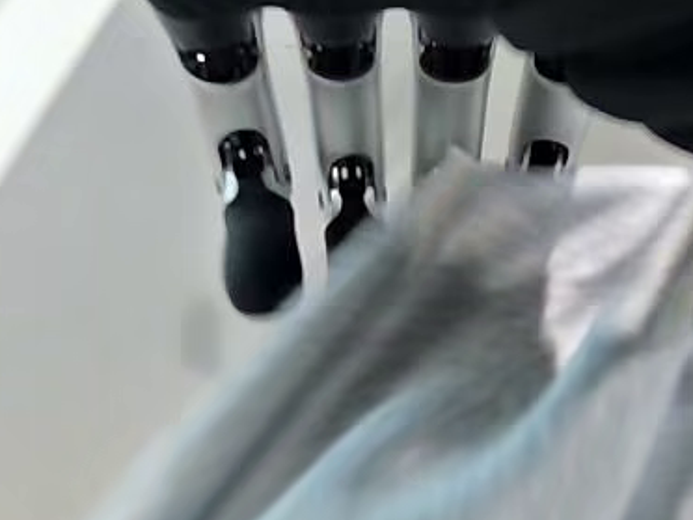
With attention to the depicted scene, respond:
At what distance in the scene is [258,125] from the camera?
12.3 cm

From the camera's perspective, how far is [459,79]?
0.11 metres

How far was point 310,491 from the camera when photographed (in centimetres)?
7.2

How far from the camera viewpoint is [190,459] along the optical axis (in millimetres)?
74

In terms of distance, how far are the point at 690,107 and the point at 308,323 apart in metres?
0.05

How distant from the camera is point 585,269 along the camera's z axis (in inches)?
3.61

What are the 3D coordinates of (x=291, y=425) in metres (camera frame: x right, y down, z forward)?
(-0.007, 0.022, 0.076)

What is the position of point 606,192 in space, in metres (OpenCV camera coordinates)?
(0.044, -0.012, 0.095)

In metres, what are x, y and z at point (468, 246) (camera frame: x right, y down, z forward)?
(0.018, -0.002, 0.085)

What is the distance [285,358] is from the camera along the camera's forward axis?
79mm

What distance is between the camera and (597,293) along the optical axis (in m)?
0.09

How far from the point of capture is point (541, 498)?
0.314 ft

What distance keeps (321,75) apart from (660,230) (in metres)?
0.07

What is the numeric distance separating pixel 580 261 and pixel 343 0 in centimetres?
5.5

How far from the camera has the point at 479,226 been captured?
86mm

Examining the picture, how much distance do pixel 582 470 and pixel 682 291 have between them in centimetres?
3.7

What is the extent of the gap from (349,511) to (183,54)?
0.08 meters
